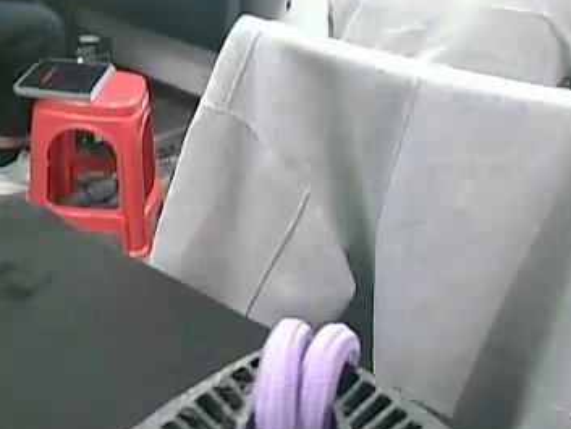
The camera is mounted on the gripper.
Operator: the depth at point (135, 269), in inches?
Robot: 29.6 in
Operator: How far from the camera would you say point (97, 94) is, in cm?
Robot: 204.4 cm
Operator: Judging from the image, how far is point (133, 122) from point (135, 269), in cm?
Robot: 130.0 cm
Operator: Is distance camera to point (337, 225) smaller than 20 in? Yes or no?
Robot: No
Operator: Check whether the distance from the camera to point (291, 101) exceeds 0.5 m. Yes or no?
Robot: Yes
